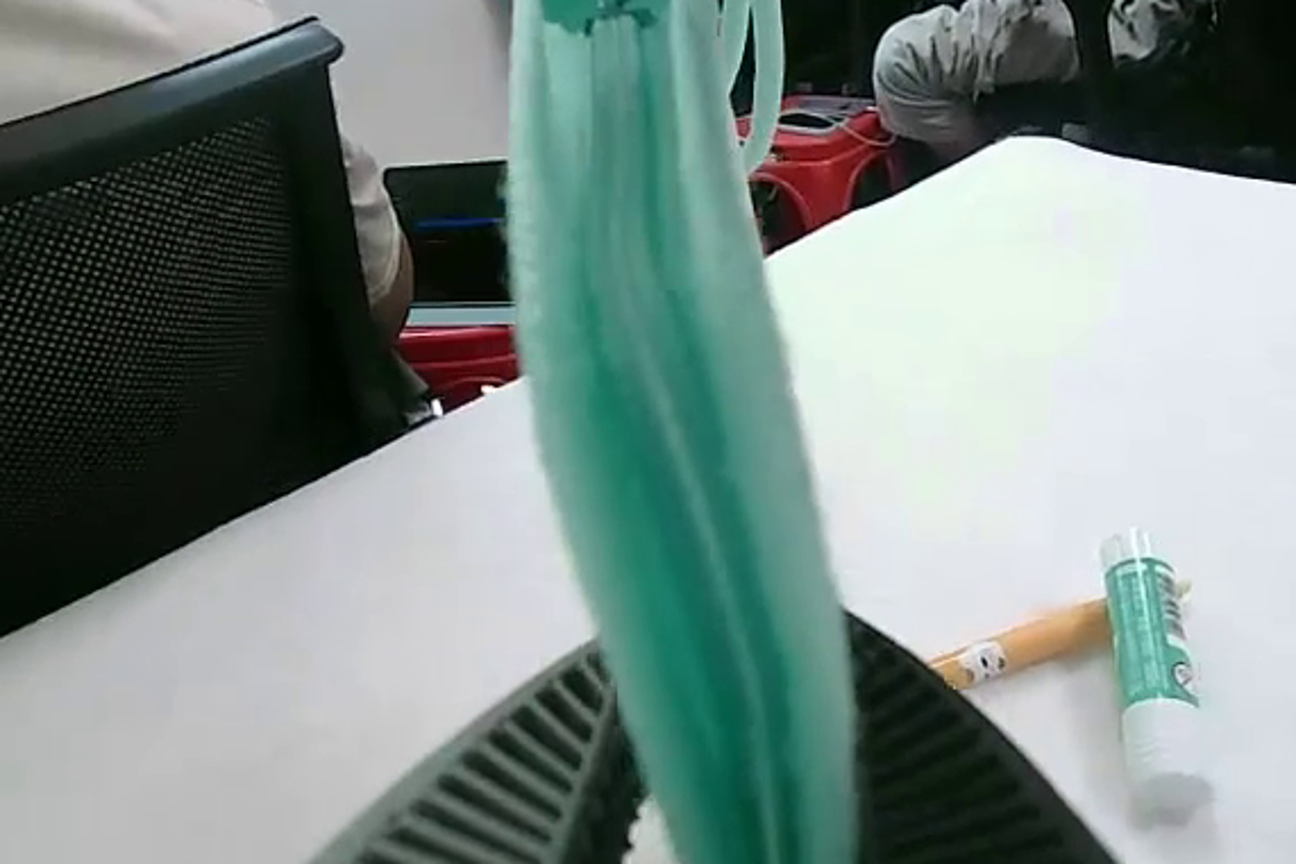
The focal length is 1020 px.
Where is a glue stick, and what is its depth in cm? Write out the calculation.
Pixel: (1158, 695)
Edges: (1135, 530), (1174, 818)
Size in the image = √((1174 - 1135)² + (818 - 530)²) = 291 px
Actual size ≈ 8.4 cm
Depth = focal length · actual size / size in the image = 1020 · 8.4 / 291 = 29.4 cm
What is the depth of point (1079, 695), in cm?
30.6
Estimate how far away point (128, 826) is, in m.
0.34
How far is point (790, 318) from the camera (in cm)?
52.1
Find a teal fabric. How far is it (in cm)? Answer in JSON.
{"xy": [672, 452], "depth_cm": 10.2}
